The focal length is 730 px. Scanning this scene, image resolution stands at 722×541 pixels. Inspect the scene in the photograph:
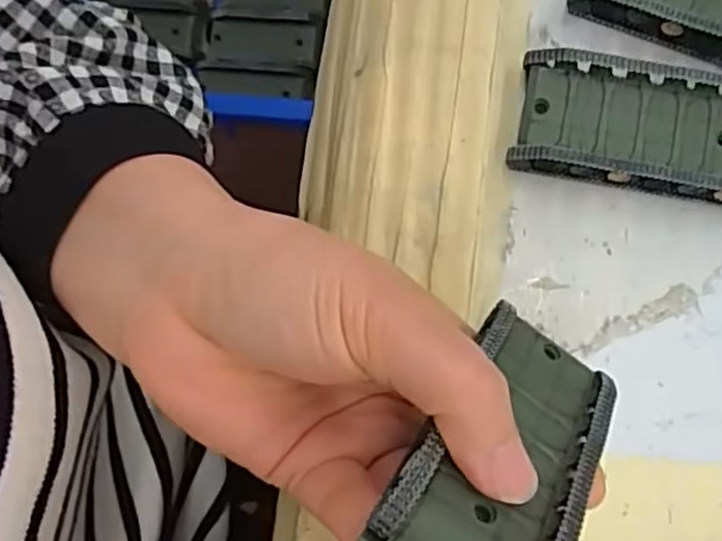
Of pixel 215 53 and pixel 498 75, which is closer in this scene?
pixel 498 75

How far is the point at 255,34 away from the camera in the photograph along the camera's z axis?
1.977 ft

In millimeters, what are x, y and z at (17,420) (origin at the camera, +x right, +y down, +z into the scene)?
(-85, 38, 192)

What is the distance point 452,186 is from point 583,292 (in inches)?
2.37

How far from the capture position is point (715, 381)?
24.5 cm

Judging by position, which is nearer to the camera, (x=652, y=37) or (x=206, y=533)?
(x=652, y=37)

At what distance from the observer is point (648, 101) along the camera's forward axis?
0.840 feet

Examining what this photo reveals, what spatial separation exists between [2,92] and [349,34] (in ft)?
0.394

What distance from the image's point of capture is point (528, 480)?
16.9 centimetres

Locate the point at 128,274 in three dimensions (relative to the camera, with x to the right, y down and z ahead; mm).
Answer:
(-60, 1, 201)

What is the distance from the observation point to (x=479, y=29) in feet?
0.902

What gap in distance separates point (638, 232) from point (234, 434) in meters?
0.157

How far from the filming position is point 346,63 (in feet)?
0.919

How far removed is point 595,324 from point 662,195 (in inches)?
2.11

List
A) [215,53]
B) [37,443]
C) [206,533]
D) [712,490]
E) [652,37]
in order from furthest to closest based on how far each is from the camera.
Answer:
[215,53]
[206,533]
[652,37]
[712,490]
[37,443]

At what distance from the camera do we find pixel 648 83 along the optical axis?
0.257 meters

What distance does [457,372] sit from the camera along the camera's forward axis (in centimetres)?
16.5

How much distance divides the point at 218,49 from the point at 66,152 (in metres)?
0.405

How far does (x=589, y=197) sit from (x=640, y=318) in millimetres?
48

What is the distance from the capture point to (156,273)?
0.194 metres

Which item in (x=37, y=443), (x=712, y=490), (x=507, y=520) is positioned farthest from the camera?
(x=712, y=490)

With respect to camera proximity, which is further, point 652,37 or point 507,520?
point 652,37

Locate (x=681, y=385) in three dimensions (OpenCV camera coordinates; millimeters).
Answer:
(113, 40, 246)
